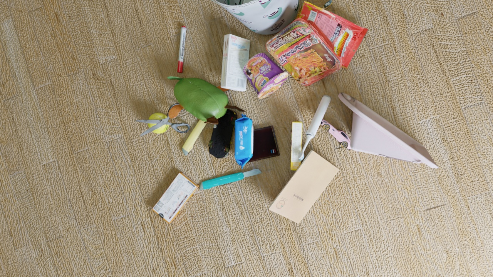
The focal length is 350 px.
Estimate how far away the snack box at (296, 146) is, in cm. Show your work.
Edge pixels: (297, 121), (295, 170)
Physical size ≈ 14.4 cm
Apparent size = √((297 - 295)² + (170 - 121)²) = 49 px
Distance from the camera = focal length · physical size / apparent size = 350 · 14.4 / 49 = 102.9 cm
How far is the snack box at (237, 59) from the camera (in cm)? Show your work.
Edge pixels: (237, 36), (233, 90)
Physical size ≈ 16.3 cm
Apparent size = √((237 - 233)² + (90 - 36)²) = 54 px
Distance from the camera = focal length · physical size / apparent size = 350 · 16.3 / 54 = 105.6 cm
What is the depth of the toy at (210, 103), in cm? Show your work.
Edge pixels: (167, 77), (244, 111)
Physical size ≈ 24.7 cm
Apparent size = √((244 - 167)² + (111 - 77)²) = 84 px
Distance from the camera = focal length · physical size / apparent size = 350 · 24.7 / 84 = 102.9 cm
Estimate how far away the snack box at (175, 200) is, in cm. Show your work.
Edge pixels: (189, 178), (160, 216)
Physical size ≈ 15.3 cm
Apparent size = √((189 - 160)² + (216 - 178)²) = 48 px
Distance from the camera = focal length · physical size / apparent size = 350 · 15.3 / 48 = 111.6 cm
